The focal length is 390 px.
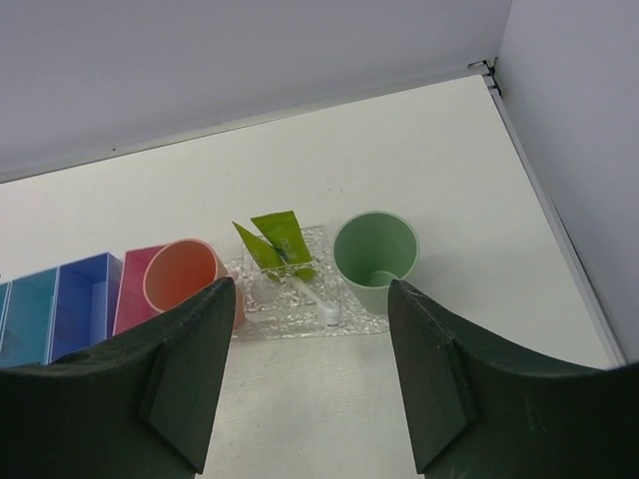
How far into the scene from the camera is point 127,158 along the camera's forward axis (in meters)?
0.708

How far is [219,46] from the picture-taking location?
1.938ft

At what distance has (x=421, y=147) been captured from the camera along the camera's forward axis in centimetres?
59.5

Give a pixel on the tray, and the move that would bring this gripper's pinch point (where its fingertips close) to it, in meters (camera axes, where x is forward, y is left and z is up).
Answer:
(300, 324), offset (0.358, 0.019, -0.093)

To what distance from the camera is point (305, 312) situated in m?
0.513

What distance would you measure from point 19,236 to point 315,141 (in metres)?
0.536

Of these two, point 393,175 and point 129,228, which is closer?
point 393,175

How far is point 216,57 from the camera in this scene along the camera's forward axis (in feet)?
1.994

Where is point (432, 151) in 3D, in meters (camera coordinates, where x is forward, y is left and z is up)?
(0.589, -0.173, 0.131)

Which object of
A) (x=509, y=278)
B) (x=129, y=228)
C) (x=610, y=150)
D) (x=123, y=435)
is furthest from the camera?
(x=129, y=228)

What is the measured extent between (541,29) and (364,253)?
37.8cm

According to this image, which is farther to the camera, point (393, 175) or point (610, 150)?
point (393, 175)

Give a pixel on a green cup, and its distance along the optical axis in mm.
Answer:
(376, 257), 487 mm

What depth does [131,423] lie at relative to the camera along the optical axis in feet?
0.219

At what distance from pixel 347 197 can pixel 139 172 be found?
37.7 cm

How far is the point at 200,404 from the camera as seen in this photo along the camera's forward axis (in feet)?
0.348

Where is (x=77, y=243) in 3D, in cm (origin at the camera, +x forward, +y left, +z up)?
(64.0, 39.4, -1.0)

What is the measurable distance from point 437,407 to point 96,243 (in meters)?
0.667

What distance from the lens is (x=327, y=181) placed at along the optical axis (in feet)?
1.971

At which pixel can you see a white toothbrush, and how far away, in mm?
[319,297], 515 mm

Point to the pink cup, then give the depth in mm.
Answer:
[182, 278], 478 mm
